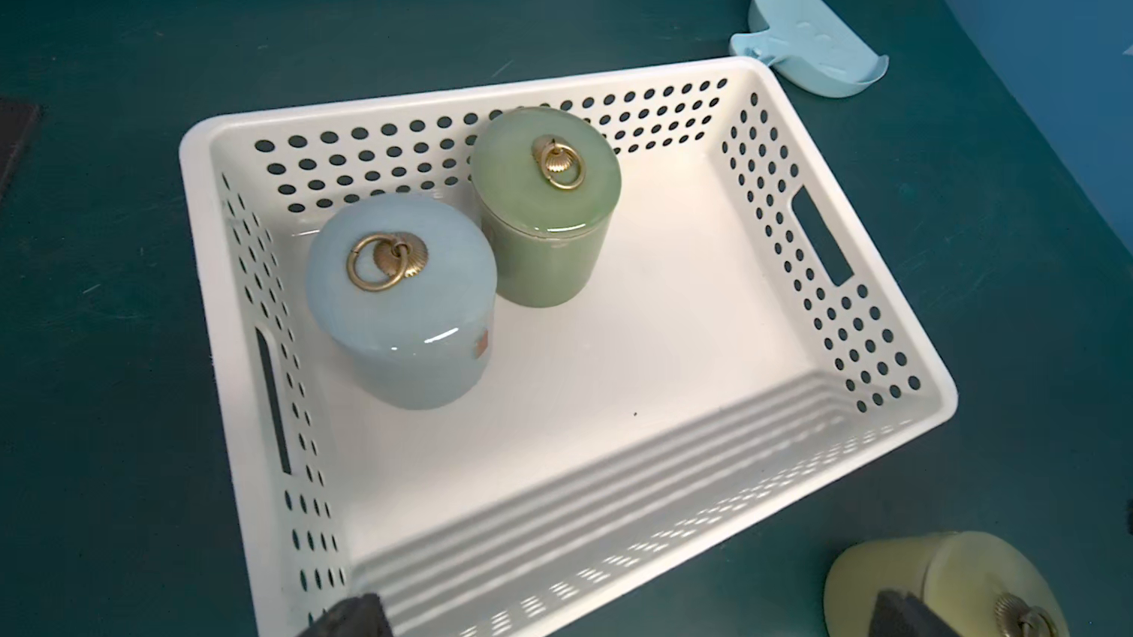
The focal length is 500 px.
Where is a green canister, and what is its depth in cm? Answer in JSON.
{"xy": [543, 163], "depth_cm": 25.0}
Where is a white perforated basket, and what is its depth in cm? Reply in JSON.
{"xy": [673, 401], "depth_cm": 32.0}
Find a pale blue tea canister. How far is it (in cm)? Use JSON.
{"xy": [403, 264], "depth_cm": 21.2}
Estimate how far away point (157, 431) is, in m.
0.250
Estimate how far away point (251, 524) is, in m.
0.177
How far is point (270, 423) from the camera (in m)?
0.200
